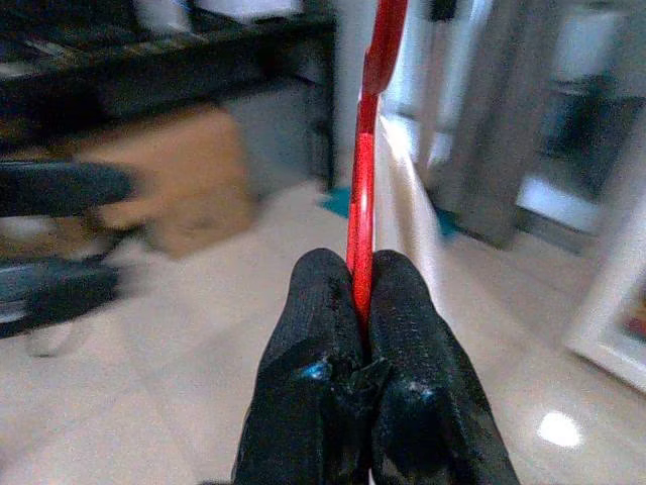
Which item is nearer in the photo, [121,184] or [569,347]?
[121,184]

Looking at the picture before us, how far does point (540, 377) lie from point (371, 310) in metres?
1.086

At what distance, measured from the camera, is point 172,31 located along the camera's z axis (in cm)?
107.5

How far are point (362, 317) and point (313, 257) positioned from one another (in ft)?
0.062

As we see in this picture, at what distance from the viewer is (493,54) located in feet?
3.465

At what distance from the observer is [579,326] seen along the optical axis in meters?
0.954

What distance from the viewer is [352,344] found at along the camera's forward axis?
6.4 centimetres

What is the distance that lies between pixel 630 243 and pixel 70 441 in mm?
1301

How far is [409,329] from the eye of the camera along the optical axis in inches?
2.62

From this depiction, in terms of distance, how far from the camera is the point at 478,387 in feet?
0.208

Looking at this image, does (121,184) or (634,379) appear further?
(634,379)

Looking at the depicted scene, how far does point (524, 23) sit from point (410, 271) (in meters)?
1.148

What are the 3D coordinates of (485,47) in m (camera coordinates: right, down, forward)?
(0.442, -0.503, 1.068)

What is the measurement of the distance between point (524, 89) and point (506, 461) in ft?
3.847

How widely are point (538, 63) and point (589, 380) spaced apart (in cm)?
78.2

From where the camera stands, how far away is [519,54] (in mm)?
1013

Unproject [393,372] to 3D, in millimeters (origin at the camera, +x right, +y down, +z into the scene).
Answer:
(11, 21, 61)

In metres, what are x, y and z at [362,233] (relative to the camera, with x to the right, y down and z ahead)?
(0.009, -0.001, 0.088)

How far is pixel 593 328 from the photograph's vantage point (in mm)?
934

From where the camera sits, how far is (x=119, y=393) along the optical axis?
1000 millimetres
